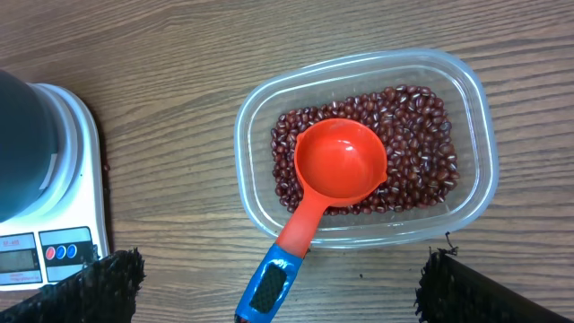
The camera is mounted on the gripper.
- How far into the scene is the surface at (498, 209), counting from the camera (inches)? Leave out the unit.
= 8.9
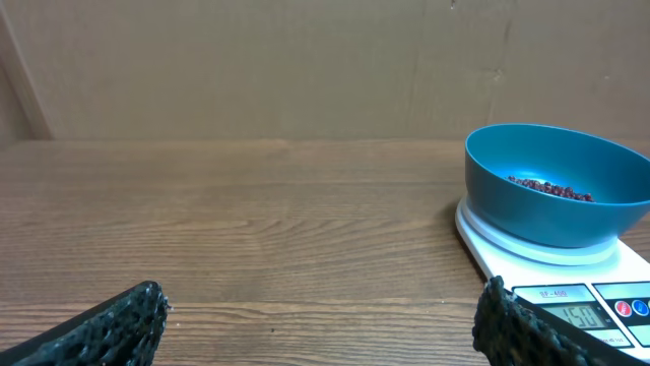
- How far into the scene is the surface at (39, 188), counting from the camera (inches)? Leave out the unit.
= 18.4
